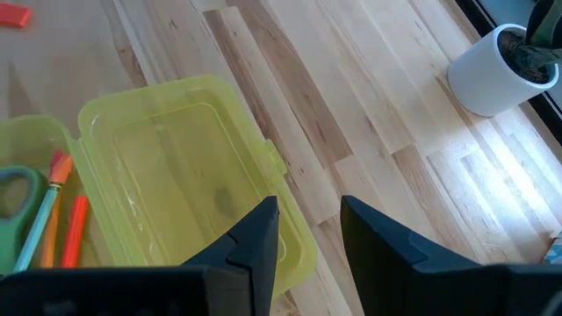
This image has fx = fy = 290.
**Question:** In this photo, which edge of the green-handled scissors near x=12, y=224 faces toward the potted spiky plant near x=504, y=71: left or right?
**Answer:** right

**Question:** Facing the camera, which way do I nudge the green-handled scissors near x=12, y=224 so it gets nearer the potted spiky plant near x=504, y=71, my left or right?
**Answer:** left

